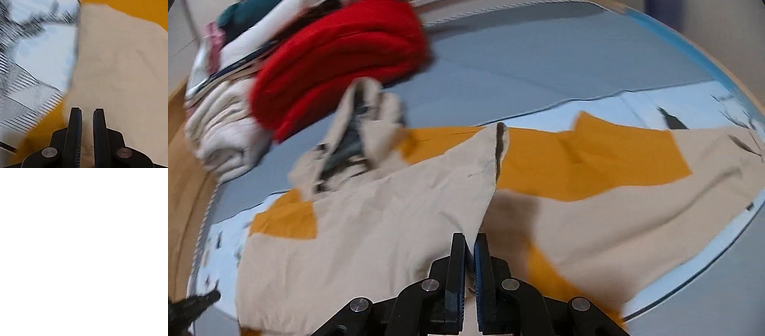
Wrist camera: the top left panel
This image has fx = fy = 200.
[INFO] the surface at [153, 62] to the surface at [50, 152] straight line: 18.0 cm
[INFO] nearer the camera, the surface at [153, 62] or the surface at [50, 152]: the surface at [50, 152]
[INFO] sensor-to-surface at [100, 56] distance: 21.1 cm
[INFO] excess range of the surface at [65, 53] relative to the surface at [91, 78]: 3.9 cm
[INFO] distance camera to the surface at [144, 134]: 19.9 cm
